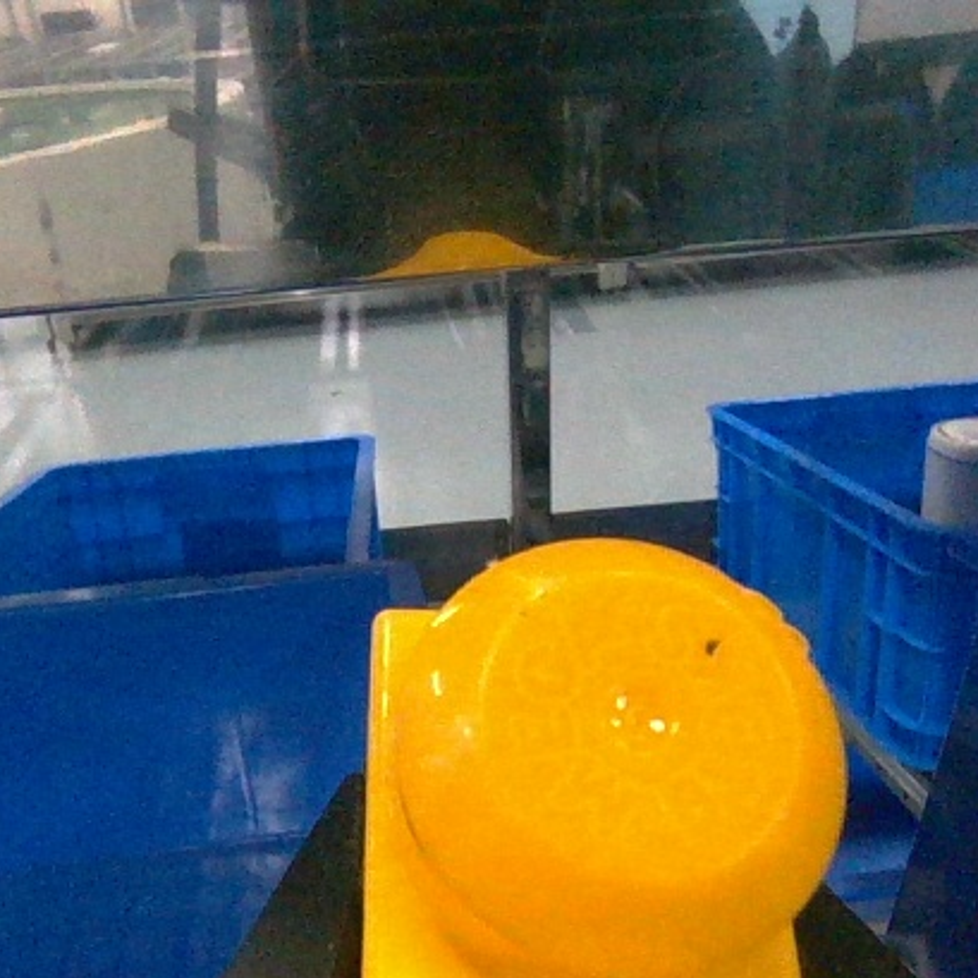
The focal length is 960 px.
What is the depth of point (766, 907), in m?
0.060
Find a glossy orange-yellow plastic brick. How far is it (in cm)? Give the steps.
Position in the image: (610, 778)
Edges: (369, 841), (833, 851)
Apparent size = sqrt((833 - 369)**2 + (851 - 841)**2) = 464 px
True size ~ 3.2 cm
Distance = focal length * true size / apparent size = 960 * 3.2 / 464 = 6.6 cm
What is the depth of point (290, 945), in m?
0.067
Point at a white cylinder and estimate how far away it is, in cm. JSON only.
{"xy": [976, 455], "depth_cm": 77.5}
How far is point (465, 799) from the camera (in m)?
0.062
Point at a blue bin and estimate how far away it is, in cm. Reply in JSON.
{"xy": [285, 503], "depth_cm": 97.6}
